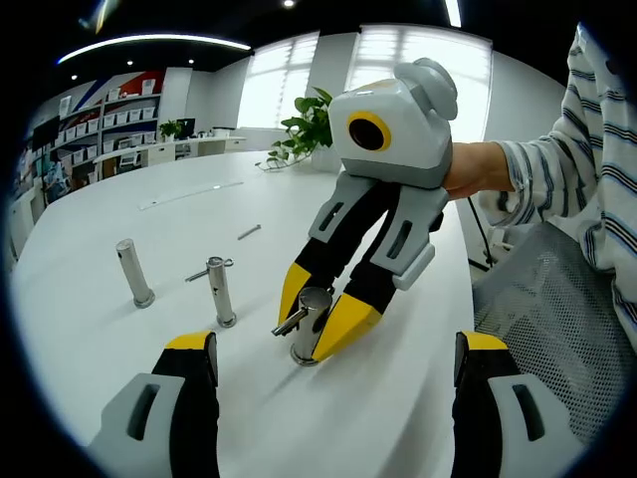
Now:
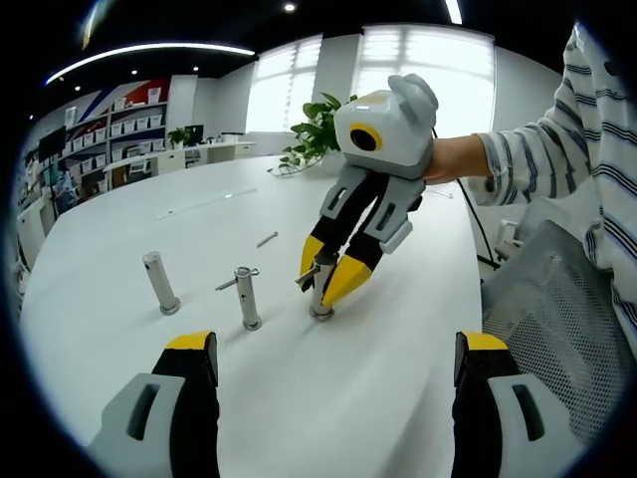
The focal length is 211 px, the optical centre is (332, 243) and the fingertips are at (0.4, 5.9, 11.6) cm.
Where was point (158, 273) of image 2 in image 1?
[131, 263]
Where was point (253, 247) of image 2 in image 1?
[233, 239]
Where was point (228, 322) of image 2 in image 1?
[202, 317]
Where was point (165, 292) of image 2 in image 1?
[139, 283]
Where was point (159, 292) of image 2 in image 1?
[133, 283]
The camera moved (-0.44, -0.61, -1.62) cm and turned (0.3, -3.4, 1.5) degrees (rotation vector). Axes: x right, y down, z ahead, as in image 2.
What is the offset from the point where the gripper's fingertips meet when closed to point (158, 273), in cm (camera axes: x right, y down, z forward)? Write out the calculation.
In image 1: (131, 263)
Lens distortion: too large to triangulate
Depth by eye ≈ 14.4 cm
Right of the camera ≈ -16.1 cm
Down from the camera ≈ 2.8 cm
Offset = (right, down, depth) - fingertips = (-16.1, 2.8, 14.4) - (0.4, 5.9, 11.6) = (-16.5, -3.1, 2.8) cm
If I closed now, would that point be between the fingertips? no
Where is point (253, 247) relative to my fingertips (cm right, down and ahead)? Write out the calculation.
In image 1: (233, 239)
Lens distortion: small
Without the rotation = (233, 239) rotated by (-0.3, 3.4, -1.5) degrees = (248, 243)
Disparity in x = 248 - 253 = -5 px, too small to triangulate
Depth by eye ≈ 29.8 cm
Right of the camera ≈ -11.8 cm
Down from the camera ≈ 0.6 cm
Offset = (right, down, depth) - fingertips = (-11.8, 0.6, 29.8) - (0.4, 5.9, 11.6) = (-12.2, -5.3, 18.2) cm
If I closed now, would that point be between the fingertips? no
